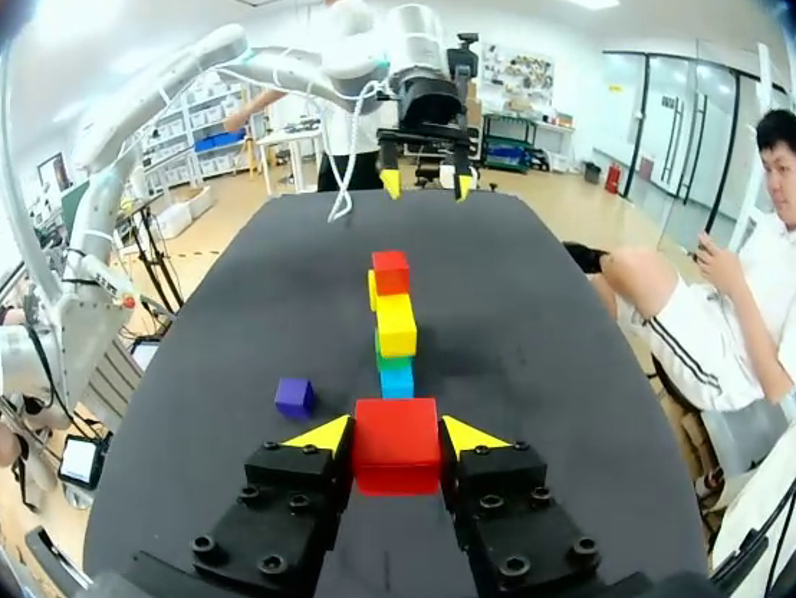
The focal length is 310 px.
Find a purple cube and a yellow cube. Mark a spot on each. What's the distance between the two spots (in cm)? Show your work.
Purple cube: pixel (293, 391), depth ≈ 26.6 cm
Yellow cube: pixel (395, 324), depth ≈ 25.4 cm
Difference in the image plane ≈ 11.7 cm
Depth difference = 26.6 − 25.4 = 1.2 cm
Distance = √(difference in the image plane² + depth difference²) = √(11.7² + 1.2²) = 11.8 cm
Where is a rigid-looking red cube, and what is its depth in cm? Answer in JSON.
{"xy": [395, 431], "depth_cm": 9.9}
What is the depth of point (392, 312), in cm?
26.5
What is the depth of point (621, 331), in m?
0.367
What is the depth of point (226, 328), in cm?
36.7
